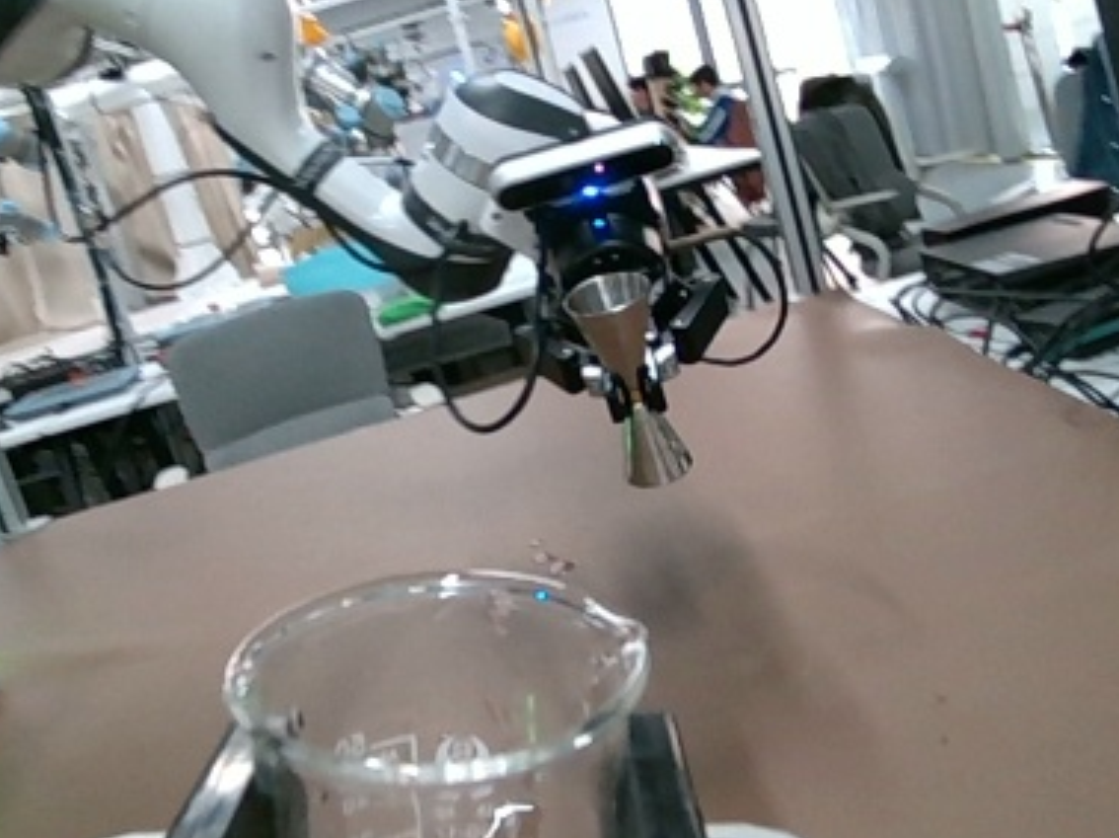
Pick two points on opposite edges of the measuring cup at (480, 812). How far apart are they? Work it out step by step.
True size: about 4.1 cm
Endpoints: (276, 812), (620, 812)
Size in pixels = 620 - 276 = 344 px
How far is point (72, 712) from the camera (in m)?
0.891
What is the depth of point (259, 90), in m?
0.820
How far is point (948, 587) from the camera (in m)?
0.693
